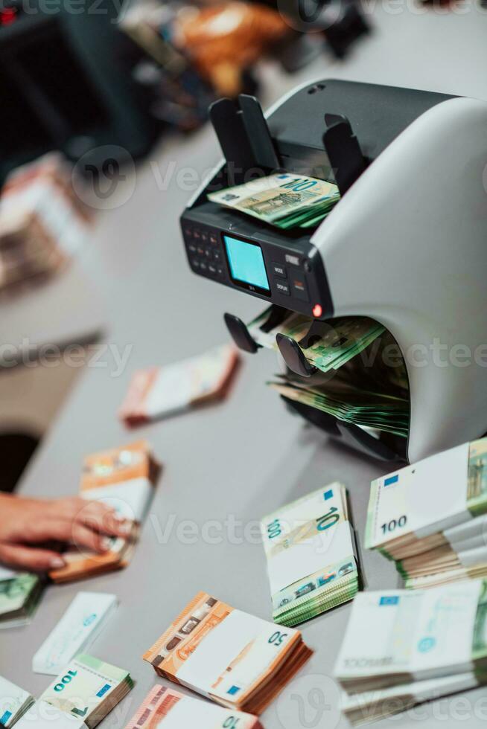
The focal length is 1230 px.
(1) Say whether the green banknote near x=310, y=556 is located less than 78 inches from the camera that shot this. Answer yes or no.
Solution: Yes
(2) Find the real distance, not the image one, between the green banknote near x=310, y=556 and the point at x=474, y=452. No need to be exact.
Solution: 8 inches
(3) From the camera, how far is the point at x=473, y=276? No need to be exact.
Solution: 44 inches
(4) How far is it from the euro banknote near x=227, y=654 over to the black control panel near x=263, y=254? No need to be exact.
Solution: 14 inches
